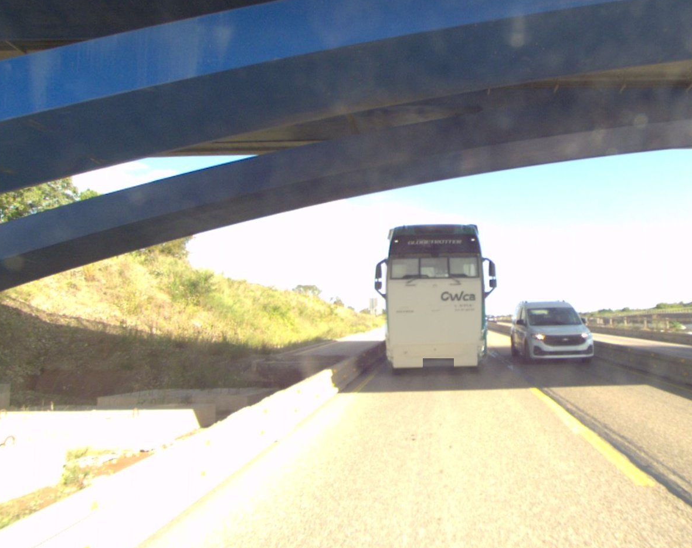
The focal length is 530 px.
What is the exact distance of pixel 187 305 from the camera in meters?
26.9

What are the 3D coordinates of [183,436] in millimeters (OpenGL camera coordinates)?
(-3004, -3132, -10790)

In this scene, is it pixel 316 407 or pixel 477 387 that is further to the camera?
pixel 477 387

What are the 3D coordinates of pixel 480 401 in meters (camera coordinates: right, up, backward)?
(2.53, -2.35, -9.45)

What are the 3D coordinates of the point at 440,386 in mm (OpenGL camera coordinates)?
(2171, -2497, -11582)

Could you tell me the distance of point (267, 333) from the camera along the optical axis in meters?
30.7

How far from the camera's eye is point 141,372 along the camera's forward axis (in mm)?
19414

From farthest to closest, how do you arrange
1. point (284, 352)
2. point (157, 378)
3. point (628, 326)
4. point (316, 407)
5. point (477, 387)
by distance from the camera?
1. point (628, 326)
2. point (284, 352)
3. point (157, 378)
4. point (477, 387)
5. point (316, 407)

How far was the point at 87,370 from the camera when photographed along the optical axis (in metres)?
19.7

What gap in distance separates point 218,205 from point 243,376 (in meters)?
7.09

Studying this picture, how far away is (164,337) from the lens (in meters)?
24.2

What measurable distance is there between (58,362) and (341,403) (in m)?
14.1

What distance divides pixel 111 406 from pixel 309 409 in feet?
27.2

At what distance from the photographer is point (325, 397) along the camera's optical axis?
9.74 metres

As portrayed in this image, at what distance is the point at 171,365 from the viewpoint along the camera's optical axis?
19.9m

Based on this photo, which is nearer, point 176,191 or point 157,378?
point 176,191

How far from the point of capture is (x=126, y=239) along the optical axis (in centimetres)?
1410

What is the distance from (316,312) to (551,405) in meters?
40.4

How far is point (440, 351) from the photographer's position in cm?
1234

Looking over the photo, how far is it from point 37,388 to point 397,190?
13.2 m

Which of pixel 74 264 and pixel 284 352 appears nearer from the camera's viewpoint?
pixel 74 264

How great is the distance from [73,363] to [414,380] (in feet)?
42.8

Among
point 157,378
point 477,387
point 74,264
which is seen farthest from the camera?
point 157,378
